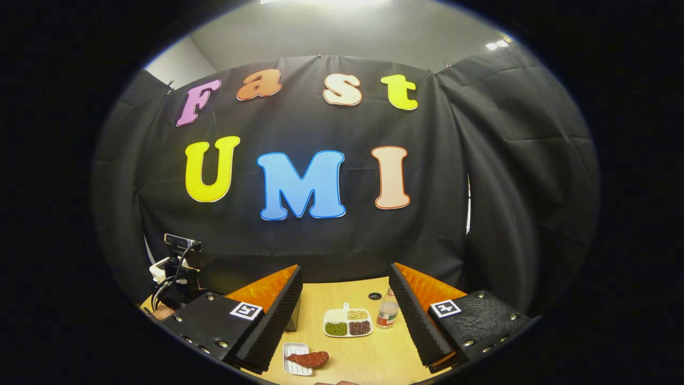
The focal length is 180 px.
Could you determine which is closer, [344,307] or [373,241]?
[344,307]

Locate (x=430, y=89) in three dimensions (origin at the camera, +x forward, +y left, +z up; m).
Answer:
(0.747, -0.531, 0.742)

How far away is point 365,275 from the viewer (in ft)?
2.35

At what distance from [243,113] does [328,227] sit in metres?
0.69

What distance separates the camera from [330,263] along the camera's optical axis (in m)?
0.69

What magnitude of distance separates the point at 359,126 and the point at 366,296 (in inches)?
31.73

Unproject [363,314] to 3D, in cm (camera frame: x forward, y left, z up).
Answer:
(45.1, -6.9, -45.7)

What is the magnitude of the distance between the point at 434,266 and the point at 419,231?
0.763ft

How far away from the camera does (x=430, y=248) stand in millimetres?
727

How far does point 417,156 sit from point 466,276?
76.1cm

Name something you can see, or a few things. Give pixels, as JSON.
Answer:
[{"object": "small white tray", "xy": [290, 369]}]

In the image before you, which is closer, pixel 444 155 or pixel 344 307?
pixel 344 307

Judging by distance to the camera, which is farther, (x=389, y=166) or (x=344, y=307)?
(x=389, y=166)

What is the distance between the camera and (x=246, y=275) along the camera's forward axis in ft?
2.06

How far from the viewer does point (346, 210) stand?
69.7 cm

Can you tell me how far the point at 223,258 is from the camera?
0.61 meters

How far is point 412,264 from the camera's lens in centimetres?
73.3

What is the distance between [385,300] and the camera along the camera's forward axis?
1.243 feet
